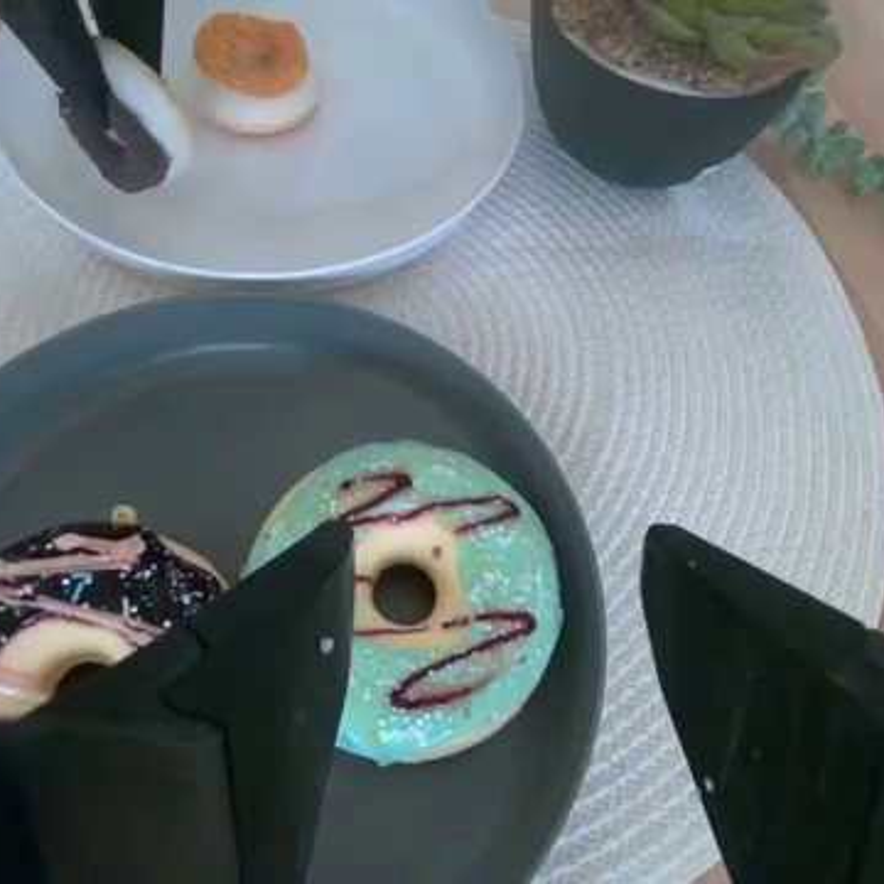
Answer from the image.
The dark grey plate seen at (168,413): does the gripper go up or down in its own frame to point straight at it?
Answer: down
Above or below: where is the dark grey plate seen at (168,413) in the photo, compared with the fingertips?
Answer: above
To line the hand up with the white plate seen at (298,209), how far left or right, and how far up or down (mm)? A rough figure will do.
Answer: left: 59 mm; up: 32 mm
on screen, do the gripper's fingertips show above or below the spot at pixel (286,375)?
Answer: below
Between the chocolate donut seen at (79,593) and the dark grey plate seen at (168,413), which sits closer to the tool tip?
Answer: the chocolate donut
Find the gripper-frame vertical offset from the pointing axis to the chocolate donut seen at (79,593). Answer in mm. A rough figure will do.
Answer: down: 44 mm
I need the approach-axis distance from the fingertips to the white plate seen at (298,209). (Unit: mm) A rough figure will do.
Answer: 205 mm
